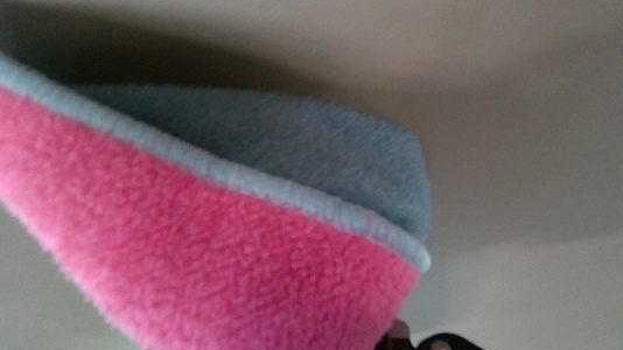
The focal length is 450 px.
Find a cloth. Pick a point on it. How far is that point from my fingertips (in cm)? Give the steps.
Where the fingertips would meet: at (346, 298), depth ≈ 16.4 cm
Cloth: at (223, 261), depth ≈ 9.6 cm
Forward = object depth − fingertip depth = 9.6 − 16.4 = -6.8 cm
Right of the fingertips ≈ -2.2 cm
Down from the fingertips ≈ -3.2 cm
Straight-line distance = √(forward² + right² + down²) = √((-6.8)² + (-2.2)² + (-3.2)²) = 7.8 cm
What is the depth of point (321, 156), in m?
0.12
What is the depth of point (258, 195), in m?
0.10
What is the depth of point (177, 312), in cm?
9.2
